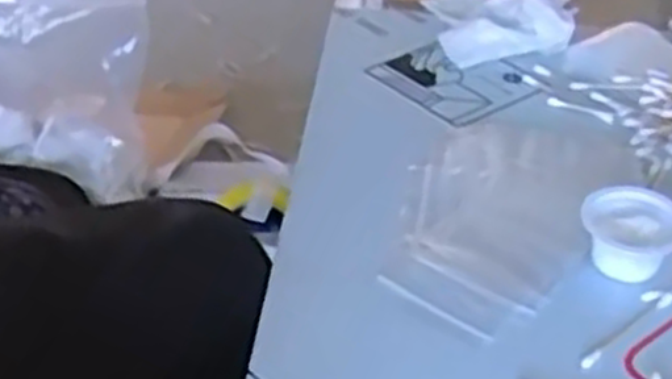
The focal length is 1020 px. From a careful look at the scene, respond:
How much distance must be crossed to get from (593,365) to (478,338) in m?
0.056

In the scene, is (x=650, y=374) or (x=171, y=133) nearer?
(x=650, y=374)

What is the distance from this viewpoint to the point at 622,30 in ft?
2.334

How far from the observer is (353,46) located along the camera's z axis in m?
0.732

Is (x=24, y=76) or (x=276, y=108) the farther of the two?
(x=276, y=108)

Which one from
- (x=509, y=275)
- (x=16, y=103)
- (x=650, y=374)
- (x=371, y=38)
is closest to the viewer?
(x=650, y=374)

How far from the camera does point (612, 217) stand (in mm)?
528

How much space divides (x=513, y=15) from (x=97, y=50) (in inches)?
19.58

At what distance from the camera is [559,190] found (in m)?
0.576

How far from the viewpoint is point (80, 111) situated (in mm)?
1102

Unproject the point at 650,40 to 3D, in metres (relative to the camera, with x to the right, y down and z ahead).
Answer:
(0.223, -0.106, 0.713)

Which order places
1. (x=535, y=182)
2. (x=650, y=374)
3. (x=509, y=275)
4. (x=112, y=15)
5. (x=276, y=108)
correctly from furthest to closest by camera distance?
(x=276, y=108) → (x=112, y=15) → (x=535, y=182) → (x=509, y=275) → (x=650, y=374)

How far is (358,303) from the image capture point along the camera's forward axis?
51.1 centimetres

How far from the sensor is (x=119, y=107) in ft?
3.644

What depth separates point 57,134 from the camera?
1.131 m

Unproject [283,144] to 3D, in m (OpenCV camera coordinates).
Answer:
(-0.074, -0.064, 1.433)

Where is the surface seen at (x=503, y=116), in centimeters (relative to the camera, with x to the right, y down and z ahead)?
(10.9, -4.8, 66.1)

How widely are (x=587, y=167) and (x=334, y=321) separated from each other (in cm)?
19.7

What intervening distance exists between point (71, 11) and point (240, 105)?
0.492m

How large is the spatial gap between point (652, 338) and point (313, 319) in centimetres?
16.5

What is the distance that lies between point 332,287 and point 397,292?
34 millimetres

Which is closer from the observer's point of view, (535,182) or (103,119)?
(535,182)

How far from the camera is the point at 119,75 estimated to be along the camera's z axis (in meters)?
1.073
